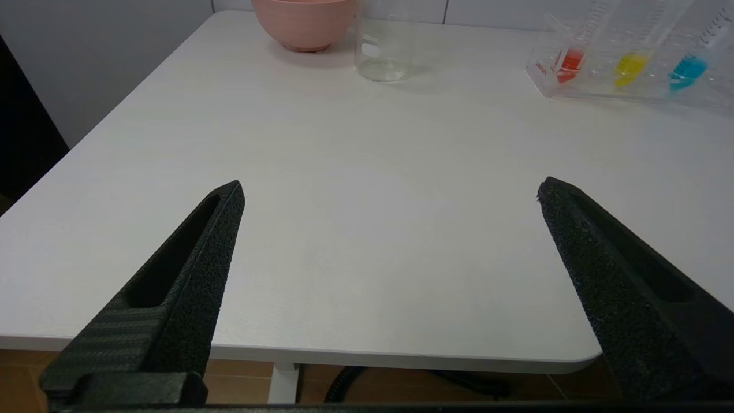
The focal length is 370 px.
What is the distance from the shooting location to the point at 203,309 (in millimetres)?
86

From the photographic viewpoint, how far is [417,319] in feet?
0.774

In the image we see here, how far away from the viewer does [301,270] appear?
10.13 inches

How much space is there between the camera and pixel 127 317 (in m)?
0.070

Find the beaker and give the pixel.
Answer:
(382,47)

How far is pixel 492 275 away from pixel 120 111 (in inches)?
15.29

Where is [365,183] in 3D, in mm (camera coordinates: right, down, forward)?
(-2, -20, 323)

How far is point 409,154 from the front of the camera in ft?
1.169

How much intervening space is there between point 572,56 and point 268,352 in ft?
1.520

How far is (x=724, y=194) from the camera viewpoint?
1.119ft

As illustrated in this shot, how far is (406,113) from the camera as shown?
1.333 ft

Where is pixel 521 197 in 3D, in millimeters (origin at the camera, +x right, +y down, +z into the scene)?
(134, -8, 323)

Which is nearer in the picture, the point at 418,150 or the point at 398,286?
the point at 398,286

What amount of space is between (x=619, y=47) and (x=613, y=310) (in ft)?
1.611

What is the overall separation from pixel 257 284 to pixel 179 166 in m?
0.149

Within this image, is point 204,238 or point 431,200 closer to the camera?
point 204,238

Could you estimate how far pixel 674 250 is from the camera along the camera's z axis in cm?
28.9

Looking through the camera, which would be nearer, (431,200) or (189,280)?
(189,280)
